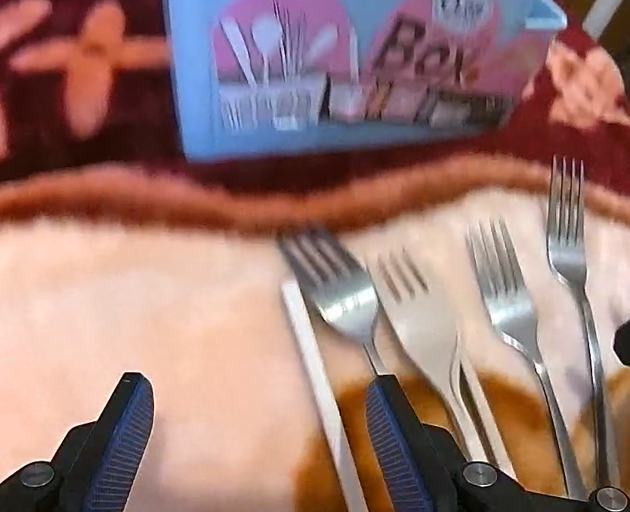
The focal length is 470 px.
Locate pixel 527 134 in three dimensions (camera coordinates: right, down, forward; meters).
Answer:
(0.126, -0.071, 0.248)

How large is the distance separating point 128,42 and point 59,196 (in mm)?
108

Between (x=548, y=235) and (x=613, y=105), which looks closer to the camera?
(x=548, y=235)

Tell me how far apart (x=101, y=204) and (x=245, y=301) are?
0.073 m

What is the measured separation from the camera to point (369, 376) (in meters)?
0.165

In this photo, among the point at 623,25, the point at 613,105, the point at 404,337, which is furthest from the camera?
the point at 623,25

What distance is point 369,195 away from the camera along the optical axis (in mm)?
202

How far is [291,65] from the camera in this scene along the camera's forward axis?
16.6cm

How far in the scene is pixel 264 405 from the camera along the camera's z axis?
153mm

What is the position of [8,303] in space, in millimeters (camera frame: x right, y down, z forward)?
(-115, 18, 148)

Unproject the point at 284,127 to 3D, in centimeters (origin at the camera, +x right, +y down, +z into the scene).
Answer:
(-1.2, -5.5, 19.5)

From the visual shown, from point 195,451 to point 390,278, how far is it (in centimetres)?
9.6

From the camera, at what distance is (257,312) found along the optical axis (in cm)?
16.7

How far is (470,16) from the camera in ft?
0.536

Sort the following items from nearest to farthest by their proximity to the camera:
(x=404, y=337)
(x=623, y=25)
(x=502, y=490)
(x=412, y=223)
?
(x=502, y=490) < (x=404, y=337) < (x=412, y=223) < (x=623, y=25)

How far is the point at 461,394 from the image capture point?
163 millimetres

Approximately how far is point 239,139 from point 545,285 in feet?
0.505

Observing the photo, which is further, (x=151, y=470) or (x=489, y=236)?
(x=489, y=236)

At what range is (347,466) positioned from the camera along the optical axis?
14.6 centimetres

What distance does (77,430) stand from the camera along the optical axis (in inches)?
3.36

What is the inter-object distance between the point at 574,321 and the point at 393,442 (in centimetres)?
14.3

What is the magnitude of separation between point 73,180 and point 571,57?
14.25 inches

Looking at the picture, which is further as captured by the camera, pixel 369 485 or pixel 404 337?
pixel 404 337
